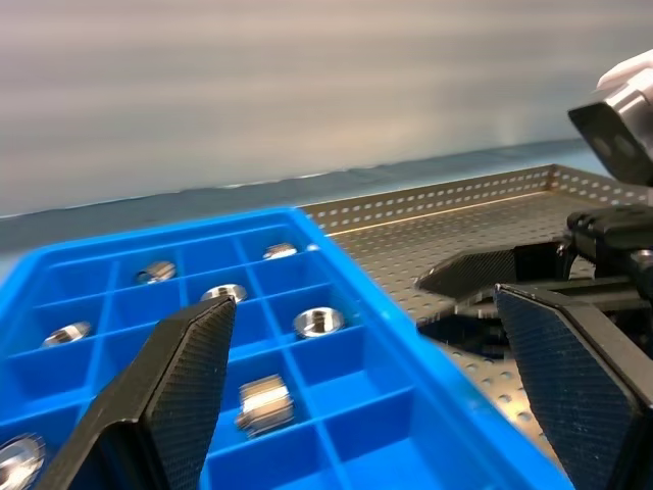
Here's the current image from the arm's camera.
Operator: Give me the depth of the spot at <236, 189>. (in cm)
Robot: 60.3cm
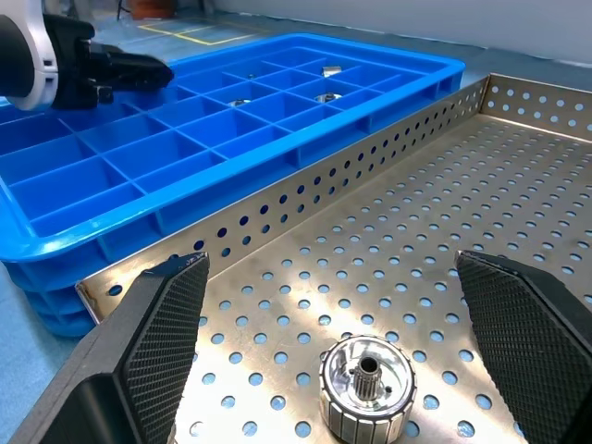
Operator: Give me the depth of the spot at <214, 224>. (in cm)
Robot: 20.7cm
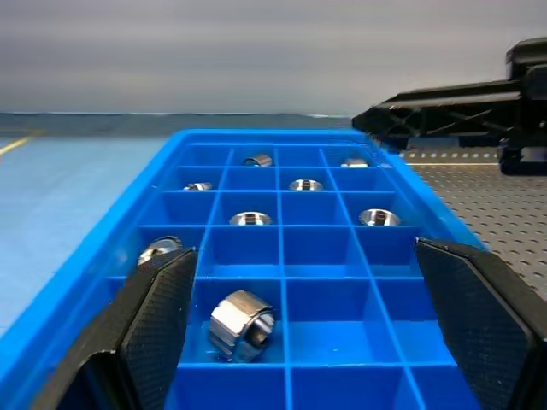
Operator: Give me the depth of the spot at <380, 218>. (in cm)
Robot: 26.9cm
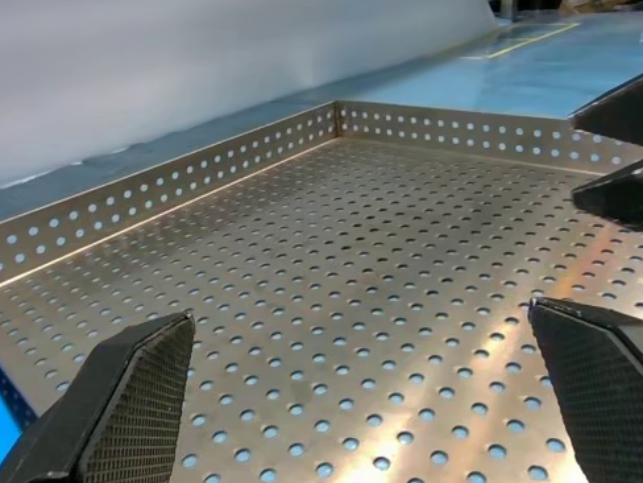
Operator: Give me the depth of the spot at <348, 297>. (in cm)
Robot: 30.1cm
